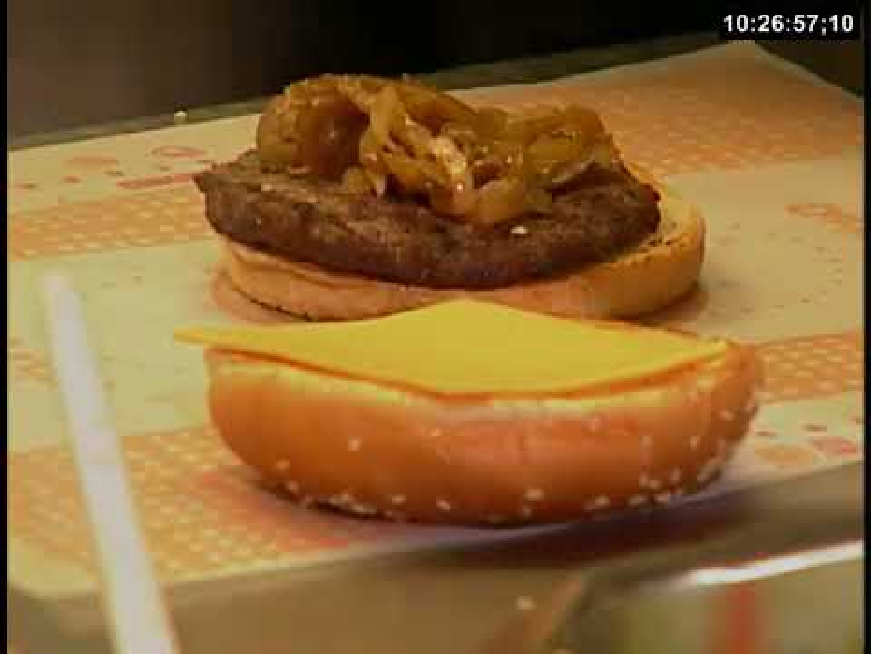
The camera is separated from the grilled onion by 30.7 in.
The estimated depth of the top bun with sesame seeds seen at 478,415 from the camera is 26.1 in.
From the lens, the beef patty is about 30.3 in away.
The range from the camera to the yellow cheese slice is 26.9 in.
The surface at 788,464 appears at a camera distance of 27.8 in.
The range from the camera to the surface at 187,298 is 31.9 in.
By my estimate, the surface at 463,440 is 26.1 in from the camera.
